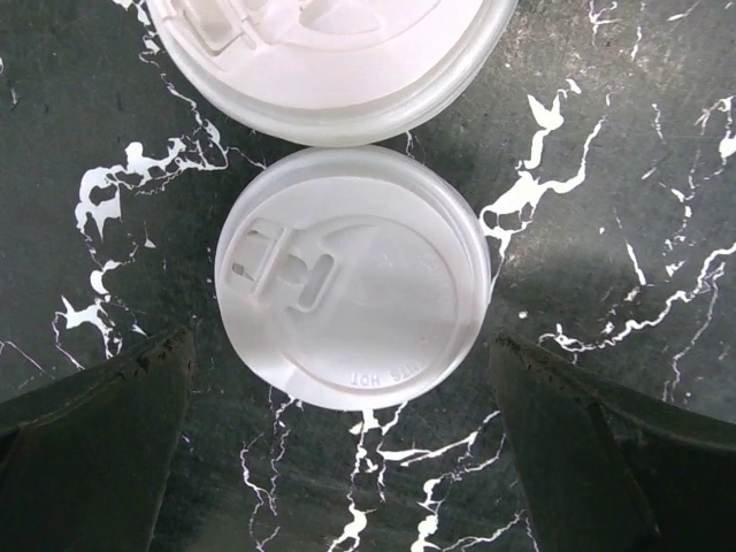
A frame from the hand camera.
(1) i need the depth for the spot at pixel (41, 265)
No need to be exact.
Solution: 0.18 meters.
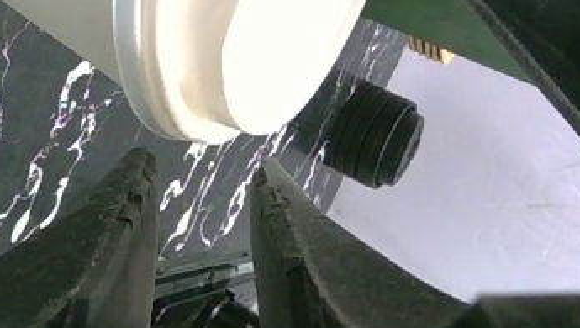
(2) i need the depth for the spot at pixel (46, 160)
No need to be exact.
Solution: 0.30 meters.
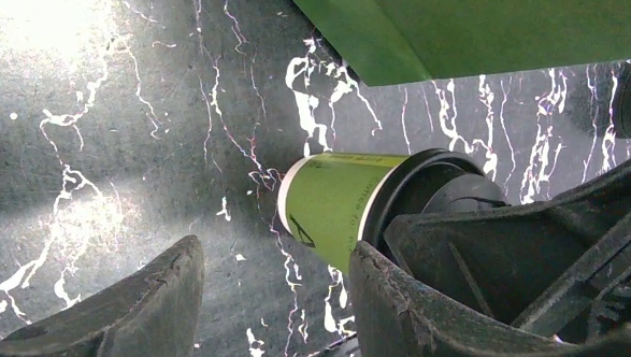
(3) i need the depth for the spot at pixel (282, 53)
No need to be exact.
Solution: 0.29 meters.
